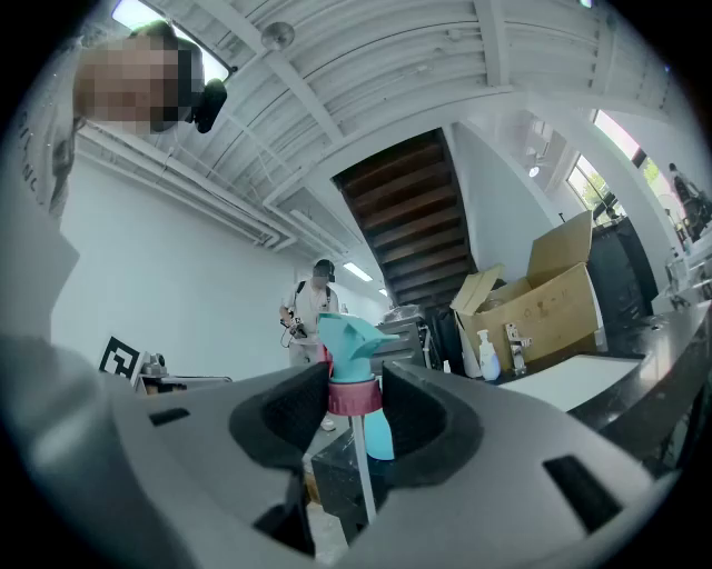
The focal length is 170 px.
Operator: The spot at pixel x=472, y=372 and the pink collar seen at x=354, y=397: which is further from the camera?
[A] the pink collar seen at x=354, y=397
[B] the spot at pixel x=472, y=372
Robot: [B] the spot at pixel x=472, y=372
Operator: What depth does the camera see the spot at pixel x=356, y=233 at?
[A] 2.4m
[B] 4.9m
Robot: [A] 2.4m
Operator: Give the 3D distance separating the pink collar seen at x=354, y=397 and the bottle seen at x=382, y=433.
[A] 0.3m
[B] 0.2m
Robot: [B] 0.2m
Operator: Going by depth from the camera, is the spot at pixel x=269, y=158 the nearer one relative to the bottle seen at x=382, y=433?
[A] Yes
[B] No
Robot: [B] No
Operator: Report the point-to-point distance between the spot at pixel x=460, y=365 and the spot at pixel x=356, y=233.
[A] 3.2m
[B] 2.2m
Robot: [B] 2.2m
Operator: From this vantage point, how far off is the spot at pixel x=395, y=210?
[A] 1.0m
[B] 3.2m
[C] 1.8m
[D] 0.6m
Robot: [C] 1.8m
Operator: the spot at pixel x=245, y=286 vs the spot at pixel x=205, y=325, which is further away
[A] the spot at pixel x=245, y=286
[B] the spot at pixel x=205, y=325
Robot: [A] the spot at pixel x=245, y=286
